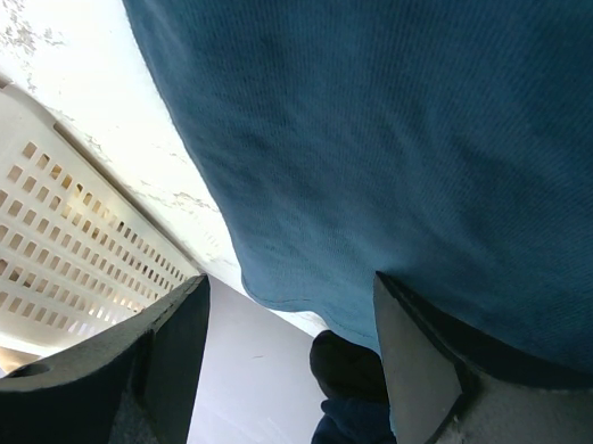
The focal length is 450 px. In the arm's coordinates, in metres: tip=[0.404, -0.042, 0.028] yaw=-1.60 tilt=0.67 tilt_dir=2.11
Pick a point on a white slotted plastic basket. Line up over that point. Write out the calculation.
White slotted plastic basket: pixel (43, 260)
Going straight down, the gripper lands at: (303, 262)
Gap right in the picture ≈ -0.131 m
Gap up in the picture ≈ -0.089 m
Picture right, in the arm's axes = (cos(yaw), sin(yaw)) = (cos(-1.60), sin(-1.60)) = (-0.029, -1.000)
Picture up, in the arm's axes = (-sin(yaw), cos(yaw)) = (1.000, -0.029)
Move = gap right × picture right + gap up × picture up = -0.131 × (-0.029, -1.000) + (-0.089) × (1.000, -0.029) = (-0.085, 0.134) m
Goal = tip + move = (0.404, -0.042) + (-0.085, 0.134) = (0.319, 0.092) m
Length of the move = √((-0.085)² + 0.134²) = 0.159 m
Already lined up (within 0.02 m)? 0.159 ≥ 0.02, so no
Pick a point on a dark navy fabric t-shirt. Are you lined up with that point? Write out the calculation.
Dark navy fabric t-shirt: pixel (428, 117)
Going straight down, the gripper lands at: (303, 262)
Gap right in the picture ≈ 0.015 m
Gap up in the picture ≈ 0.087 m
Picture right, in the arm's axes = (cos(yaw), sin(yaw)) = (cos(-1.60), sin(-1.60)) = (-0.029, -1.000)
Picture up, in the arm's axes = (-sin(yaw), cos(yaw)) = (1.000, -0.029)
Move = gap right × picture right + gap up × picture up = 0.015 × (-0.029, -1.000) + 0.087 × (1.000, -0.029) = (0.087, -0.018) m
Goal = tip + move = (0.404, -0.042) + (0.087, -0.018) = (0.491, -0.060) m
Length of the move = √(0.087² + (-0.018)²) = 0.089 m
Lined up (within 0.02 m)? 0.089 ≥ 0.02, so no
